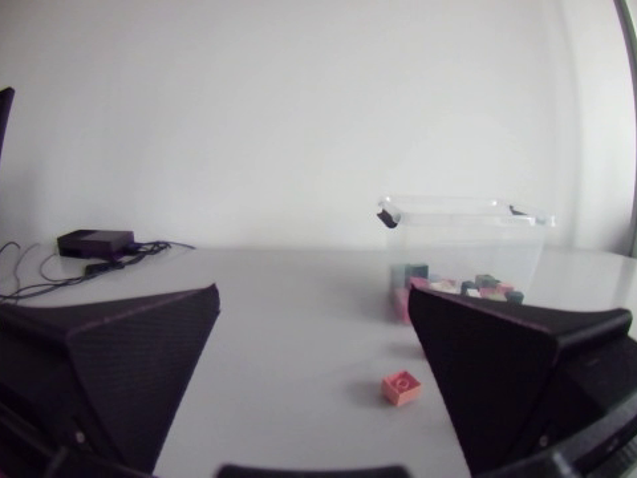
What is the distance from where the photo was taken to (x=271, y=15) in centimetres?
64.9

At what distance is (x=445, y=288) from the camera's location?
424 millimetres

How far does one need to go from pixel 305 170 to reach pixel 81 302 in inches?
24.31

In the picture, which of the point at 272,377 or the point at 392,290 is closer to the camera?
the point at 272,377

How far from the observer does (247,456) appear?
0.22 meters

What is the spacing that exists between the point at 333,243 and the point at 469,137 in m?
0.49

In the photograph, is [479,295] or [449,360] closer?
[449,360]

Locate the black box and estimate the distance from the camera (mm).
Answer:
(96, 244), 649 mm

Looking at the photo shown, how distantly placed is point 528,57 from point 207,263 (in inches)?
45.54

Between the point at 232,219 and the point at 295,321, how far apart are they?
1.428 ft

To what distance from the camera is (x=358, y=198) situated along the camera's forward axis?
0.79 metres

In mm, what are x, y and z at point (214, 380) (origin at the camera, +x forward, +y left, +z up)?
(316, 122, -170)

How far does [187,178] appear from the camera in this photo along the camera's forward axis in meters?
0.77

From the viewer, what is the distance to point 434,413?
263 millimetres

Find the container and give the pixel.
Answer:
(465,229)

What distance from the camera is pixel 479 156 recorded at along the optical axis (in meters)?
0.76

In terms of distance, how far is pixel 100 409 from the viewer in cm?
4.2

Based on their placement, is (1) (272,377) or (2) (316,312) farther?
(2) (316,312)

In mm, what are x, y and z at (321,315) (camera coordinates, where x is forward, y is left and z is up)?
(478, -6, -124)
